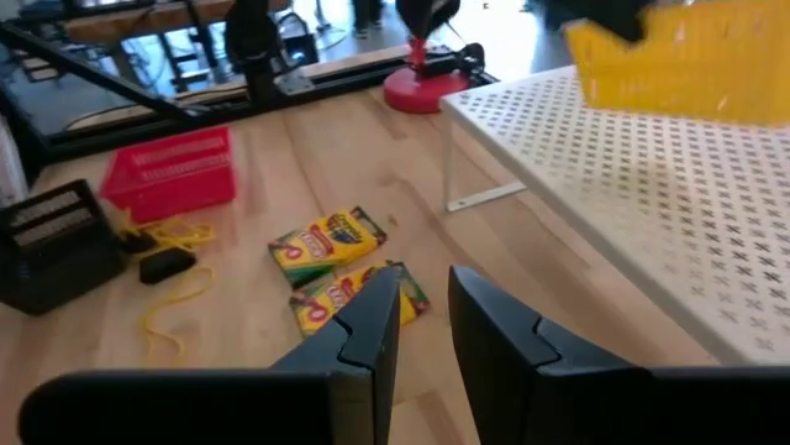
(1) If the left and right halves of the photo were swapped, would the part of the yellow basket seen at [706, 69] end up in the right half?
A: no B: yes
Solution: A
(2) Placing a thin print of this photo face up on a lightbox and looking down, which side would the yellow basket seen at [706, 69] appear on: left or right?
A: left B: right
Solution: B
